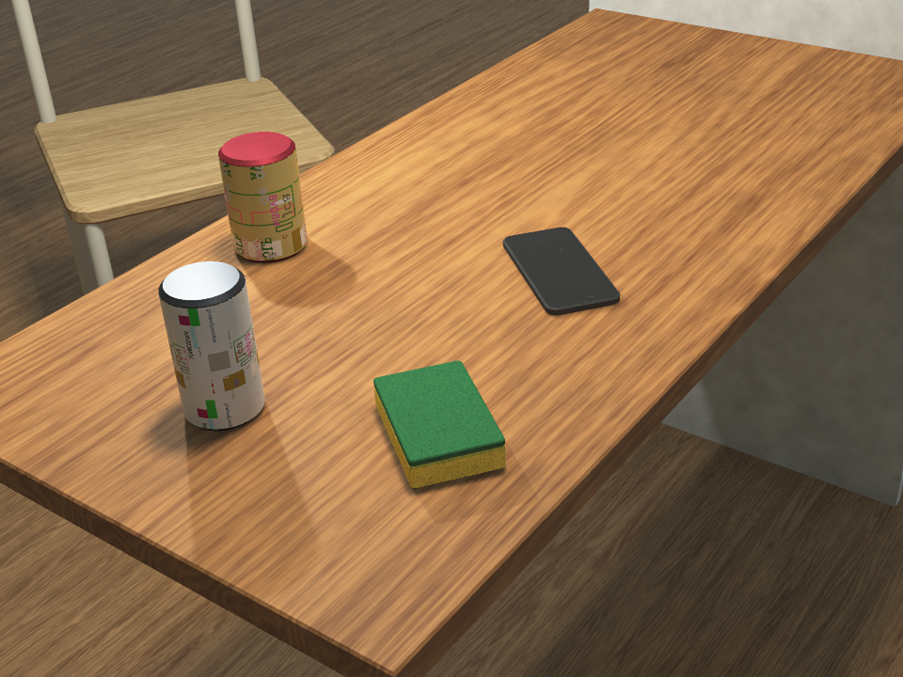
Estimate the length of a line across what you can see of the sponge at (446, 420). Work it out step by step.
Actual size: about 7.9 cm
Edge pixels: (388, 434), (489, 411)
Apparent size = sqrt((489 - 388)^2 + (434 - 411)^2) = 104 px
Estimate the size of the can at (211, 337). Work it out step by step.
Actual size: about 13.4 cm
Edge pixels: (197, 262), (230, 429)
Apparent size = sqrt((230 - 197)^2 + (429 - 262)^2) = 170 px
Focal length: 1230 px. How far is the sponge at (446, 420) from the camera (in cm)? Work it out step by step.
Distance from the camera = focal length * actual size / apparent size = 1230 * 7.9 / 104 = 93.4 cm
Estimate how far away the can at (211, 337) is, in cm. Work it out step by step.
Distance from the camera = focal length * actual size / apparent size = 1230 * 13.4 / 170 = 97.0 cm
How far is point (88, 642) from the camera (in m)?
1.75
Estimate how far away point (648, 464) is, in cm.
201.9
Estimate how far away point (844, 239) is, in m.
1.74
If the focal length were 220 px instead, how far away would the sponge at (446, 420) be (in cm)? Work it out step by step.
Distance from the camera = focal length * actual size / apparent size = 220 * 7.9 / 104 = 16.7 cm
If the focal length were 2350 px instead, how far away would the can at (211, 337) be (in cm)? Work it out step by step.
Distance from the camera = focal length * actual size / apparent size = 2350 * 13.4 / 170 = 185.2 cm
